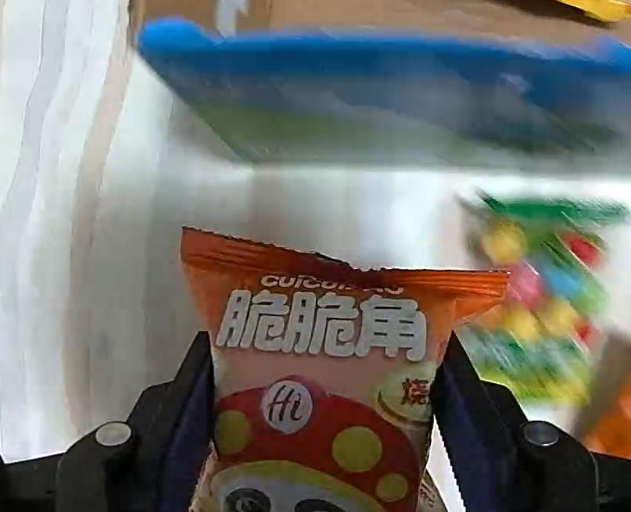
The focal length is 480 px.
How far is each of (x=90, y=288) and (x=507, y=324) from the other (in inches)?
6.28

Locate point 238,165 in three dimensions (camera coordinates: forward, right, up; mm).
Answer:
(179, -29, 34)

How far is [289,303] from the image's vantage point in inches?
3.96

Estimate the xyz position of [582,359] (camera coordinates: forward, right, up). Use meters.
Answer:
(0.162, 0.102, -0.042)

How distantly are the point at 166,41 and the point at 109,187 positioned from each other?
10.9 cm

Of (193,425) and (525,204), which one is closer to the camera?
(193,425)

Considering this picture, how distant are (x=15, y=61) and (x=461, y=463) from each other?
0.245 m

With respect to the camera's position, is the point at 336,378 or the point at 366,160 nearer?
the point at 336,378

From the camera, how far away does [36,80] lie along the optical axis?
18.8cm

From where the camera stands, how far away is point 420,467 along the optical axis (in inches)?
3.50

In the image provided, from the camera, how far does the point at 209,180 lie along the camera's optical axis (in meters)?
0.179

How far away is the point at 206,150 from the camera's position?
17.9cm

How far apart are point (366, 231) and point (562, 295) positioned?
0.257 ft

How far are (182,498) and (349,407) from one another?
0.036 metres

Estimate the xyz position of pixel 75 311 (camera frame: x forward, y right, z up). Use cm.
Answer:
(17.6, -9.6, -2.4)

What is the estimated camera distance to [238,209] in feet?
0.585

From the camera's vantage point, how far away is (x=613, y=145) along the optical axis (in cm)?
12.4

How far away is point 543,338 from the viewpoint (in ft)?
0.532

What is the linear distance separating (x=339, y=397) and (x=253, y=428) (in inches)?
0.71

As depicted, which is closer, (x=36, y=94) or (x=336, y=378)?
(x=336, y=378)

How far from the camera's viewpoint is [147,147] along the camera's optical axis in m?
0.180
